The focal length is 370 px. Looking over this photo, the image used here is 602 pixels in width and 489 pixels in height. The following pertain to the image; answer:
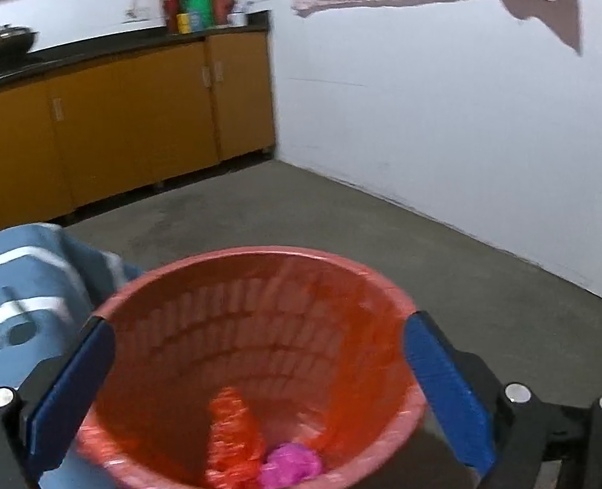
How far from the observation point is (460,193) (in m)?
1.302

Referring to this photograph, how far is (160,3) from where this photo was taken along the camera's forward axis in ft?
5.904

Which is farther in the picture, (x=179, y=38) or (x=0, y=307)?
(x=179, y=38)

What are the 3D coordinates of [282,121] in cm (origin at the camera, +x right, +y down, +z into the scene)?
(-9.7, -67.9, 199.3)

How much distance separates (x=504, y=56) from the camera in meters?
0.940

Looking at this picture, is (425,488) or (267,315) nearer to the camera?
(267,315)

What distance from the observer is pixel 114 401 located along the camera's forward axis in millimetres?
264

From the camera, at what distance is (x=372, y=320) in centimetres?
34.1

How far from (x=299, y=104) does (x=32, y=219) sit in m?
1.440

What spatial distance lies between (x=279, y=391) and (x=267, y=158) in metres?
1.865

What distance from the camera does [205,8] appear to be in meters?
1.760

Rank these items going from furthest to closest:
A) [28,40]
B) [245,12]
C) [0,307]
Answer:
[245,12]
[28,40]
[0,307]

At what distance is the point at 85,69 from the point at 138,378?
4.982ft

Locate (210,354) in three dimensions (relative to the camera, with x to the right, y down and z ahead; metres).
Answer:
(-0.102, 0.130, 0.414)

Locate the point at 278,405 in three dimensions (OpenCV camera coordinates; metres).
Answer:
(-0.025, 0.212, 0.457)

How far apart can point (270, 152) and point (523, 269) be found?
60.84 inches

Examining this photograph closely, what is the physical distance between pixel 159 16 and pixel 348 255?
1.816 meters

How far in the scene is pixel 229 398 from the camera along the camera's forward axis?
37.2 cm

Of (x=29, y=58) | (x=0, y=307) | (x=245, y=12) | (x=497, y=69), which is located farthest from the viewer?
(x=245, y=12)

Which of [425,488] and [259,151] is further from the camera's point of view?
[259,151]

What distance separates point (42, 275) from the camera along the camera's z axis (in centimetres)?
35.4

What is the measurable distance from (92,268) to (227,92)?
1443 millimetres

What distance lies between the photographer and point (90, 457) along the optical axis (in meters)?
0.186
